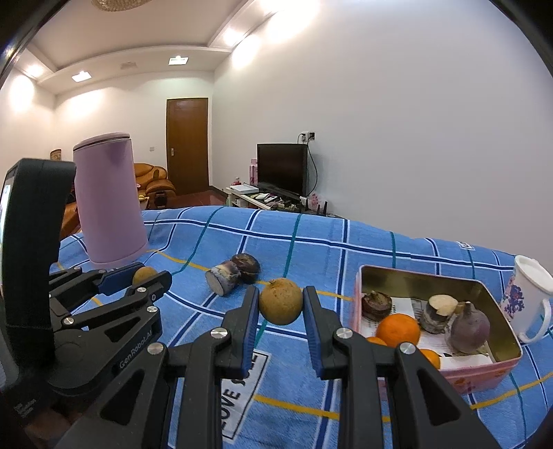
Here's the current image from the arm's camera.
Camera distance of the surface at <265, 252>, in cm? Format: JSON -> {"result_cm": 32.5}
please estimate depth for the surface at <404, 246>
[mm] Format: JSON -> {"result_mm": 284}
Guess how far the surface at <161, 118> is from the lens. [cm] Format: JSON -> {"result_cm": 331.2}
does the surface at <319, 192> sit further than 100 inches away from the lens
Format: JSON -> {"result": false}
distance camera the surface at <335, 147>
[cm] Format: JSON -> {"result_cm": 151.6}
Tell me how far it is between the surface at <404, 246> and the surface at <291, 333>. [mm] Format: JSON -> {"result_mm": 213}
